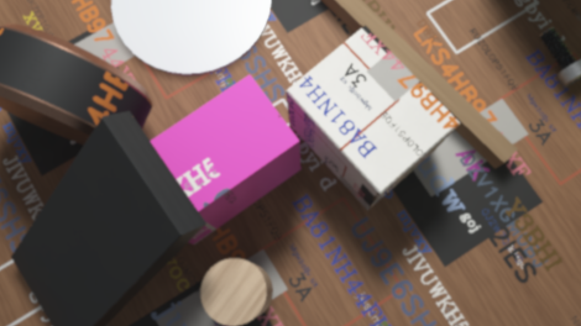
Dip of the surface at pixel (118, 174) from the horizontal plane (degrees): 42
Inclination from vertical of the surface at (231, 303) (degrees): 90
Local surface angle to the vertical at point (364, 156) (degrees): 90
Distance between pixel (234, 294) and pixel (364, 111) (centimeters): 10.6
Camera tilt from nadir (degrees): 12
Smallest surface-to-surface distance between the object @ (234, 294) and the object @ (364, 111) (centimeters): 6.6
